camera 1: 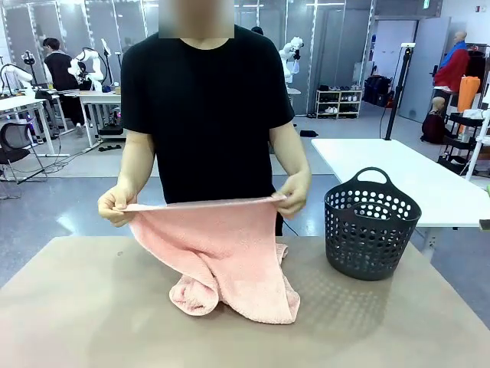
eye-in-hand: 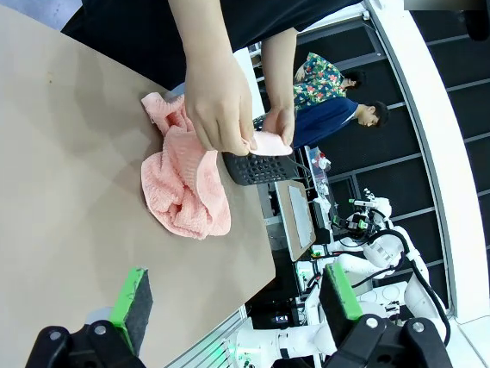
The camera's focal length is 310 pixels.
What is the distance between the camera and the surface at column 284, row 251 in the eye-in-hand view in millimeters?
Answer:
Somewhere near 2016 mm.
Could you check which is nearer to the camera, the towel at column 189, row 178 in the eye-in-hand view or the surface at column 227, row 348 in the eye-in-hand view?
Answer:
The towel at column 189, row 178 in the eye-in-hand view, by the look of it.
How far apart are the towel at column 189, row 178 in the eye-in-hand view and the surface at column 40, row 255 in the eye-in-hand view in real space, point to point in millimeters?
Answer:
Just about 353 mm.
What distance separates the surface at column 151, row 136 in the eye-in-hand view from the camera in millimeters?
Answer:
Somewhere near 636 mm.
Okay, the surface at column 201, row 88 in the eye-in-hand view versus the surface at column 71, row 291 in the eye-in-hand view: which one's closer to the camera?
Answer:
The nearer one is the surface at column 71, row 291 in the eye-in-hand view.
